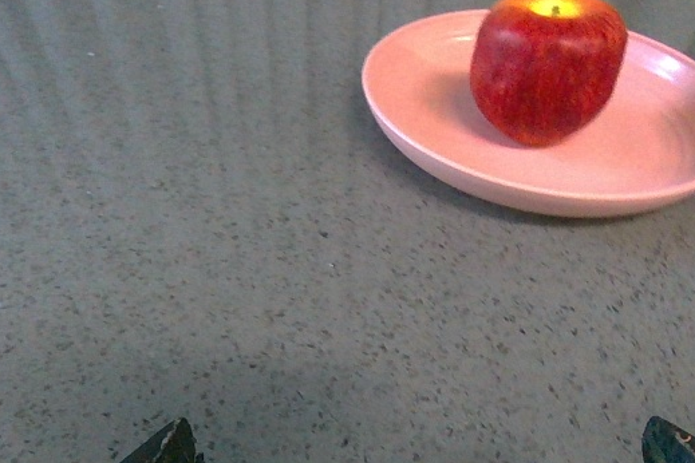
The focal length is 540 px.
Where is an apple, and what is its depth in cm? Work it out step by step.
Location: (545, 63)
Edge pixels: (474, 47), (615, 82)
Apparent span = √((615 − 474)² + (82 − 47)²) = 145 px
Actual span ≈ 6.9 cm
Depth = focal length × actual span ÷ apparent span = 540 × 6.9 ÷ 145 = 25.7 cm
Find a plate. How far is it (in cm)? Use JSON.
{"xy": [671, 131], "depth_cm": 29.1}
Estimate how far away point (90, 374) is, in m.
0.190
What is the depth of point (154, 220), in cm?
24.5
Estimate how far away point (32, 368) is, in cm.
19.1
